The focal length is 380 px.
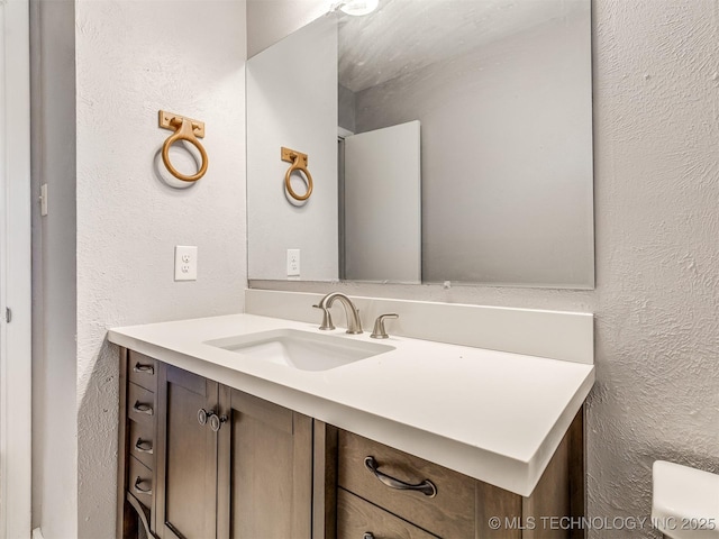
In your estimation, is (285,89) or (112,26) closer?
(112,26)

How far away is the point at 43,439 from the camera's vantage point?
133cm

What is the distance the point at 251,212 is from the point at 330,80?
1.91 feet

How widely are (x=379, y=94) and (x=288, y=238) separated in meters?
0.60

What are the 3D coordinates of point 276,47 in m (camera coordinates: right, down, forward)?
(-0.31, -0.84, 1.45)

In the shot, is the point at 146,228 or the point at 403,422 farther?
the point at 146,228

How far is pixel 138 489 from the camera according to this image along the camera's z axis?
1.11 metres

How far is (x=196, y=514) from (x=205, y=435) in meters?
0.20

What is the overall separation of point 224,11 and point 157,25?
31 centimetres

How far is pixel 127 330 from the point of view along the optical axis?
3.69 feet

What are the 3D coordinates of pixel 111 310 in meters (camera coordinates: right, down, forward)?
(-0.75, 0.12, 1.15)

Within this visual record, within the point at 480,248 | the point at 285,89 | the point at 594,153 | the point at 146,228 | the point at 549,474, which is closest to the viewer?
the point at 549,474

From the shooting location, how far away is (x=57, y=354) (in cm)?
120

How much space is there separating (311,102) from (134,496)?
1.41 meters

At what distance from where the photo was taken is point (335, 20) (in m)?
1.31

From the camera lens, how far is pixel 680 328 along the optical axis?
0.72 m

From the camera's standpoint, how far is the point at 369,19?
124 cm

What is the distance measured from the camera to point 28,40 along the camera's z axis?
134cm

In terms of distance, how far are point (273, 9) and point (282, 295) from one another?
1094mm

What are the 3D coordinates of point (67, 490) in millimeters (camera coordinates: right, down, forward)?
(-876, 663, 1146)

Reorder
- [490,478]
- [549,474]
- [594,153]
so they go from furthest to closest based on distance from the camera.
[594,153] > [549,474] > [490,478]

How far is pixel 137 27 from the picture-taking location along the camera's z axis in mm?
1210

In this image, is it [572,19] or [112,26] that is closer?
[572,19]
